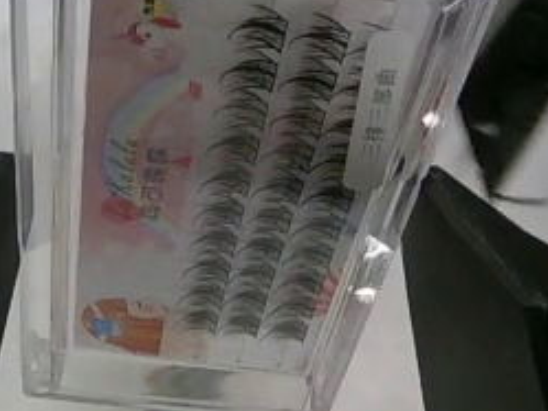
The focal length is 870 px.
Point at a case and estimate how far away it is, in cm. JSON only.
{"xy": [238, 141], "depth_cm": 12.6}
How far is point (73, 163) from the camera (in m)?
0.13
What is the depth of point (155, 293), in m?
0.14
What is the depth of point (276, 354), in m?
0.15
